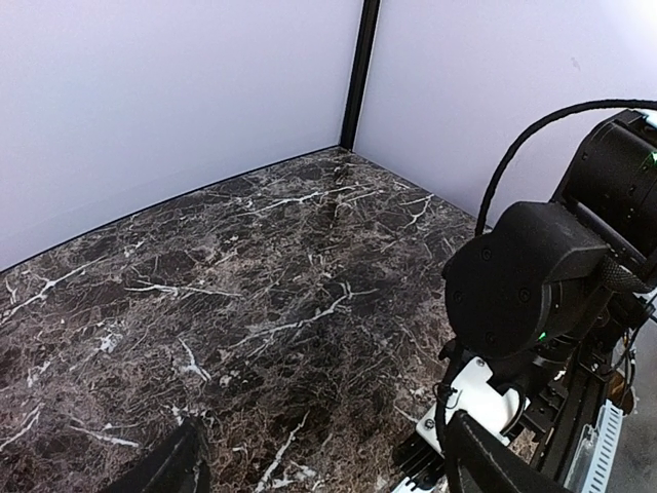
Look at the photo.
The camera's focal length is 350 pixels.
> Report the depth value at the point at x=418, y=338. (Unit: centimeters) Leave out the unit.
44.7
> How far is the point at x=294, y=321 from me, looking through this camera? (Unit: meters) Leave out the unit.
0.445
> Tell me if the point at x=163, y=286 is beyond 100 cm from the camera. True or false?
False
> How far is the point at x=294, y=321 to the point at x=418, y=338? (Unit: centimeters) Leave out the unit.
16.6
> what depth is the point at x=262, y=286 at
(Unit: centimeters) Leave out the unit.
48.9
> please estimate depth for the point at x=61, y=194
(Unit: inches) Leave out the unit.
18.7
